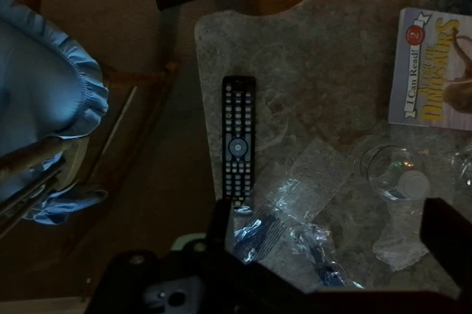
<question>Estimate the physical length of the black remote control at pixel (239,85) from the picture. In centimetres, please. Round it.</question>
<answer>19 centimetres</answer>
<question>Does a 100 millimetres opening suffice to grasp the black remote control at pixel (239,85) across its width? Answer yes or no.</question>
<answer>yes</answer>
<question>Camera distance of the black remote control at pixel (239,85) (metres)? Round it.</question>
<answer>0.50 metres</answer>
